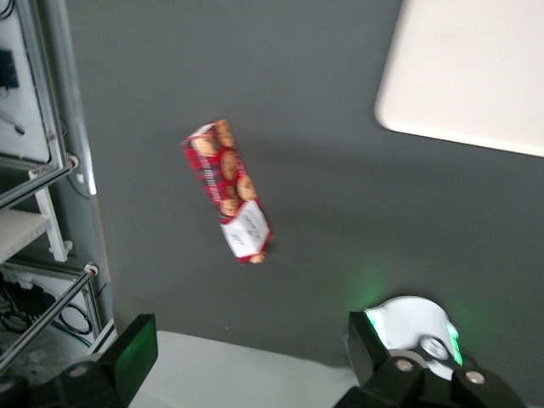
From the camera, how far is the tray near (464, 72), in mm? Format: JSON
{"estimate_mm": 475}
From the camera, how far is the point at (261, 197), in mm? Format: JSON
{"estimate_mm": 604}
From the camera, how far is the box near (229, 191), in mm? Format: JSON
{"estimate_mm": 524}
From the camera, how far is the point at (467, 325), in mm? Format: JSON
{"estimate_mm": 676}
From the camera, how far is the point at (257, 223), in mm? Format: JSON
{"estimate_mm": 583}
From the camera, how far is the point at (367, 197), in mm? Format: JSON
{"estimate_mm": 580}
